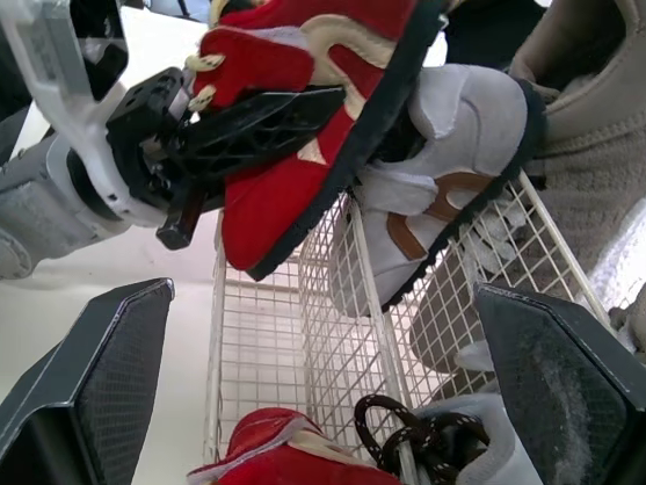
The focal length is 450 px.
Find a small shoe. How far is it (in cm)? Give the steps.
Location: (479, 118)
Endpoints: (365, 235), (510, 79)
Span in the image = √((510 − 365)² + (235 − 79)²) = 213 px
Actual span ≈ 9.7 cm
Distance from the camera = focal length × actual span / span in the image = 450 × 9.7 / 213 = 20.5 cm
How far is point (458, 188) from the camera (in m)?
0.217
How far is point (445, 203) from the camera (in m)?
0.224
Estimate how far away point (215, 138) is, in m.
0.182
